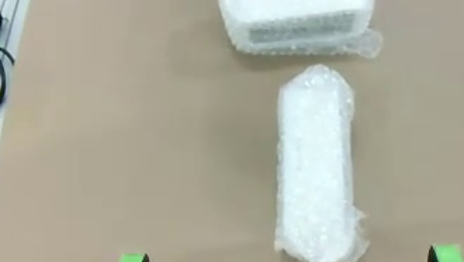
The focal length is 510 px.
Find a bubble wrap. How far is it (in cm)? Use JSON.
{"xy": [279, 9], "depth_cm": 48.7}
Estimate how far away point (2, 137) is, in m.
0.506
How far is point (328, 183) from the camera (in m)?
0.389
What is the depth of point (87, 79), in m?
0.543
